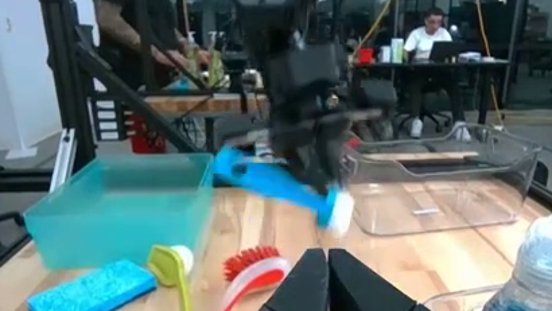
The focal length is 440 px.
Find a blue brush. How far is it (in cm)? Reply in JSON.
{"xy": [261, 178], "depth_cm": 42.2}
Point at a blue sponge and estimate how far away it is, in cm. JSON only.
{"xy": [76, 302], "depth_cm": 40.9}
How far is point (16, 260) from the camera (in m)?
0.513
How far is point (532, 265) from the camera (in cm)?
18.9
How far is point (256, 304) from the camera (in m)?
0.427
